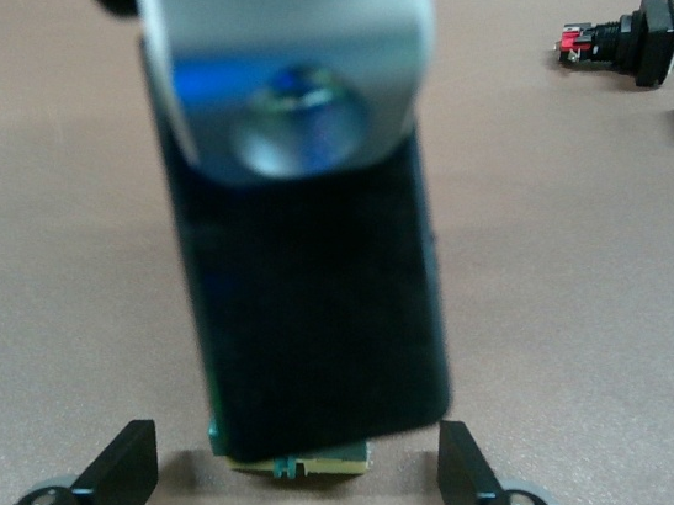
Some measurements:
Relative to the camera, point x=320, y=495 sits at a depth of 13.9 cm.
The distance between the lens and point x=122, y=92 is 30.3 cm.
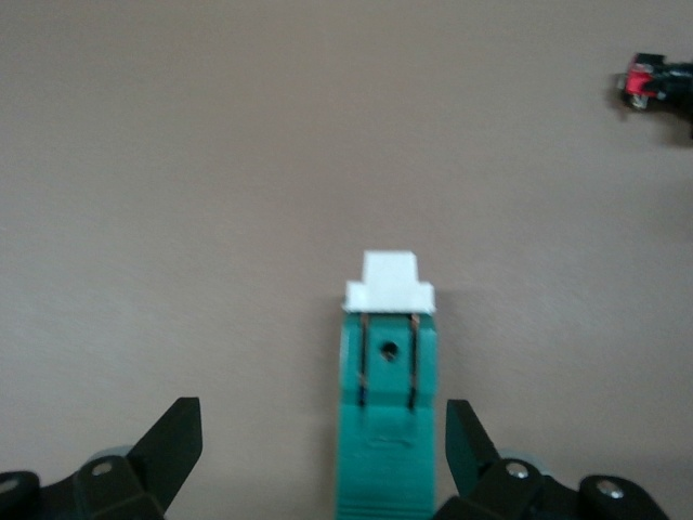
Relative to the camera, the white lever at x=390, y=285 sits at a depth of 18.7 cm.
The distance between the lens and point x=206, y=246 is 24.8 cm.
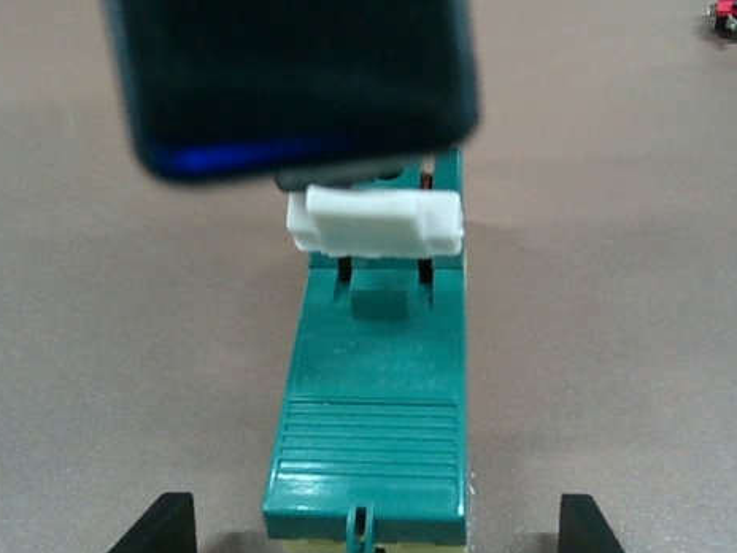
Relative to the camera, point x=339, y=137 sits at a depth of 9.1 cm.
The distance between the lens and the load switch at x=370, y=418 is 13.7 cm.
